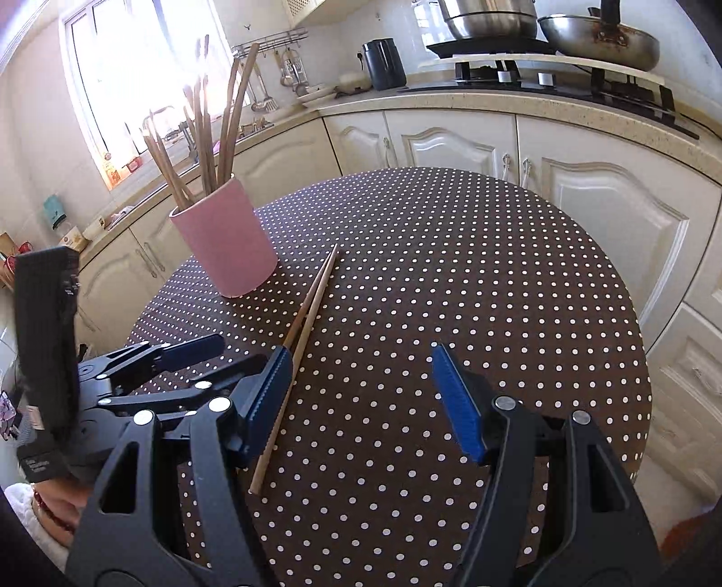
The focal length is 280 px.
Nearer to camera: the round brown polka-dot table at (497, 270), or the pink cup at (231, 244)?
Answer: Closer: the round brown polka-dot table
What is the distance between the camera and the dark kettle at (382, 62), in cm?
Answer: Maybe 86.1cm.
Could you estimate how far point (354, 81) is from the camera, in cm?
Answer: The camera is 125.7cm from point (354, 81).
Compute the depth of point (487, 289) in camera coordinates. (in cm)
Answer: About 19.8cm from the camera.
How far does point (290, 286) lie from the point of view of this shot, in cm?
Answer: Its depth is about 26.7cm.
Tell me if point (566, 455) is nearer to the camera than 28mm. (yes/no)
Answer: No.
